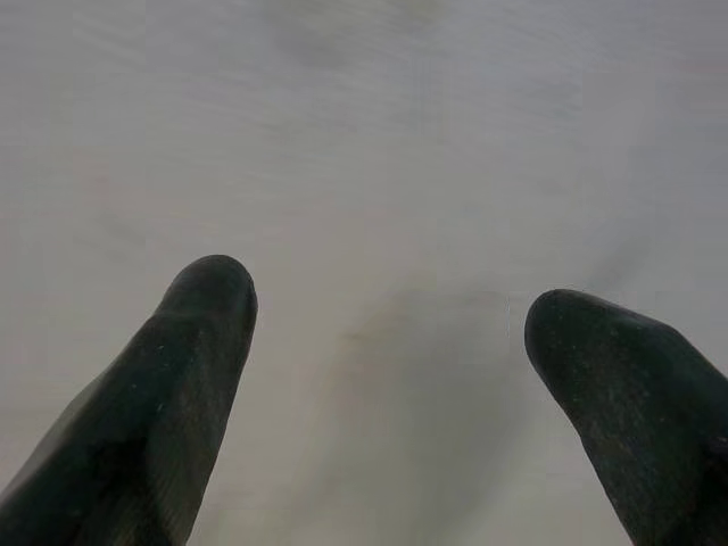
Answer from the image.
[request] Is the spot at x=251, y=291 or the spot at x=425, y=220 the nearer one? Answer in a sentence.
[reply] The spot at x=251, y=291 is in front.
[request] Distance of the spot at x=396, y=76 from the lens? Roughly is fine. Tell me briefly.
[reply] About 18 centimeters from the camera.
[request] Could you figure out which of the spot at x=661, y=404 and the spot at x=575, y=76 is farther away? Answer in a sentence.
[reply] My answer is the spot at x=575, y=76.
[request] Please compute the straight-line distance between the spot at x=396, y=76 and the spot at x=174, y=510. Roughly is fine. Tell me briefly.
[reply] Straight line: 16 centimeters.
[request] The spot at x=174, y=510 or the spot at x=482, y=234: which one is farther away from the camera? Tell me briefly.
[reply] The spot at x=482, y=234.
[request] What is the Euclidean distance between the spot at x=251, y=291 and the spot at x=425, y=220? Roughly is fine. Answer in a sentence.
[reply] That's roughly 14 centimeters.
